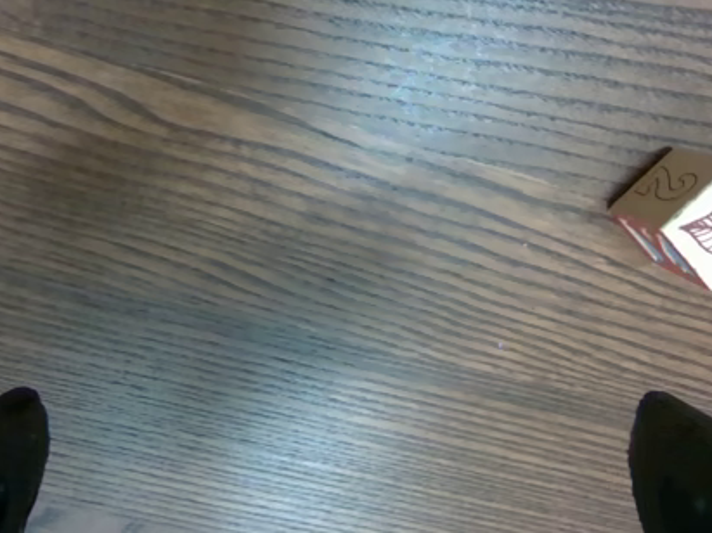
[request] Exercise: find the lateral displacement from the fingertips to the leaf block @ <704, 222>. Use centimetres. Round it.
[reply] Right by 11 centimetres.
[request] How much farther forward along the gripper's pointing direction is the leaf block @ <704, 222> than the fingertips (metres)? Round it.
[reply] 0.08 metres.
